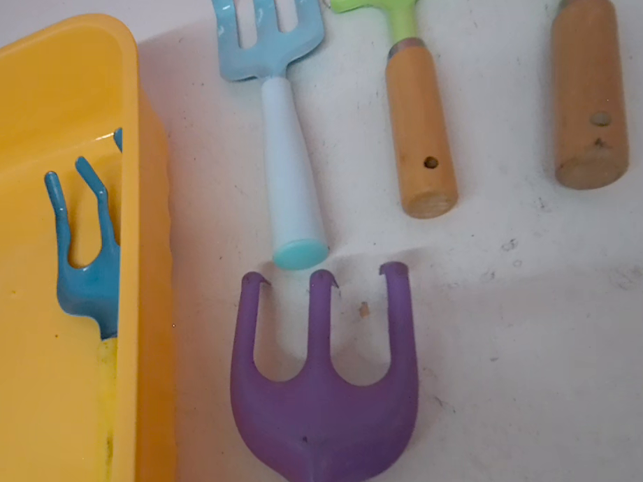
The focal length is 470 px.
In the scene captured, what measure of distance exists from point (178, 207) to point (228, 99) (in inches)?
2.91

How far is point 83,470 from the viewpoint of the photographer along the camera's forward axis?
0.653 ft

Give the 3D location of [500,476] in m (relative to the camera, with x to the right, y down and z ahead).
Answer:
(0.062, 0.081, 0.182)

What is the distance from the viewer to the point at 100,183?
266 millimetres

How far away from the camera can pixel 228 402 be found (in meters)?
0.206

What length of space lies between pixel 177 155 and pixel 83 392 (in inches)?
5.51

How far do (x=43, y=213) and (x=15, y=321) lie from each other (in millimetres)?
70

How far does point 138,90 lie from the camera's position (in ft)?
0.702

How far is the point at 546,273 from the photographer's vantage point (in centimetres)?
21.5

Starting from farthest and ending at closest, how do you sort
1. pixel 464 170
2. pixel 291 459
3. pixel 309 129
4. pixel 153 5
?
pixel 153 5
pixel 309 129
pixel 464 170
pixel 291 459

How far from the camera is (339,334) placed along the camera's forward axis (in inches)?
8.39

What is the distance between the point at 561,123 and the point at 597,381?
9.8cm

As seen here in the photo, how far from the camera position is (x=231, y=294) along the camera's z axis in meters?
0.230

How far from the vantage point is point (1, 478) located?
0.202m

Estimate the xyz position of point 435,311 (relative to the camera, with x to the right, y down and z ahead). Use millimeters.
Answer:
(45, 29, 213)

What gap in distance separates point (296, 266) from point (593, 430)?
4.87 inches

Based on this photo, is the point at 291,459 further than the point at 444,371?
No

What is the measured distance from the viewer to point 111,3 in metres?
0.373

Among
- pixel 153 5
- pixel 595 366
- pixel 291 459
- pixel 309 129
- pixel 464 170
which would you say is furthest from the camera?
pixel 153 5

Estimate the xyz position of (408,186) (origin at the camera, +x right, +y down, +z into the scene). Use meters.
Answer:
(0.035, -0.021, 0.221)

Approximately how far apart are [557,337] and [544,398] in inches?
0.92

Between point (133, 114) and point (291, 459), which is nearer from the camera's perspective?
point (291, 459)

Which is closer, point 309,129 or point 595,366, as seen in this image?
point 595,366
